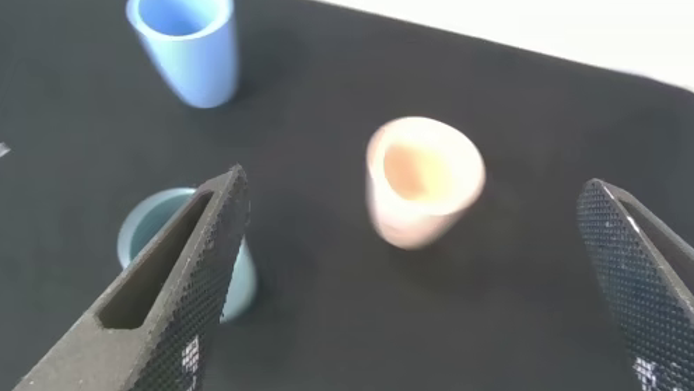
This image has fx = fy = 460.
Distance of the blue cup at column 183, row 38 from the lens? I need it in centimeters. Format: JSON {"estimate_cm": 37.0}
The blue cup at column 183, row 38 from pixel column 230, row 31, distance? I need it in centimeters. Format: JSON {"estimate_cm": 4.6}
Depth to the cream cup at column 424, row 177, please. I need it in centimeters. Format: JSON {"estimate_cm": 38.3}
